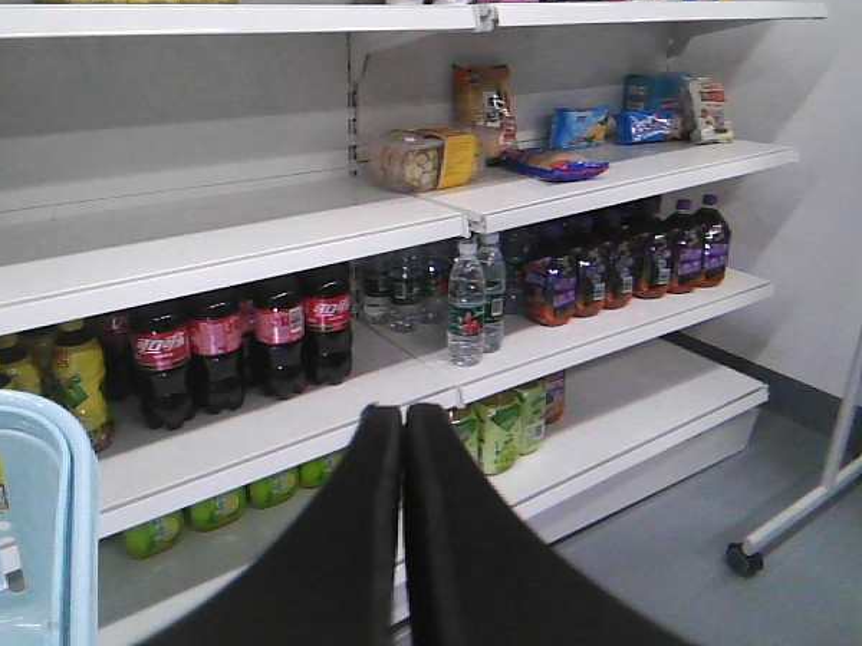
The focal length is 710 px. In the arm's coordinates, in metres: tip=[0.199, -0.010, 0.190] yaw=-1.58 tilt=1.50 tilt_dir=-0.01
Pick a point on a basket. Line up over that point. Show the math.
Basket: at (20, 546)
Spot straight below the gripper: below the picture
Gap right in the picture ≈ -0.180 m
Gap up in the picture ≈ 0.178 m
Picture right, in the arm's axes = (cos(yaw), sin(yaw)) = (cos(-1.58), sin(-1.58)) = (-0.009, -1.000)
Picture up, in the arm's axes = (-sin(yaw), cos(yaw)) = (1.000, -0.009)
Move = gap right × picture right + gap up × picture up = -0.180 × (-0.009, -1.000) + 0.178 × (1.000, -0.009) = (0.180, 0.178) m
New position = tip + move = (0.199, -0.010) + (0.180, 0.178) = (0.379, 0.168) m
Distance to move = √(0.180² + 0.178²) = 0.253 m
Lined up before the move (within 0.02 m)? 0.253 ≥ 0.02, so no
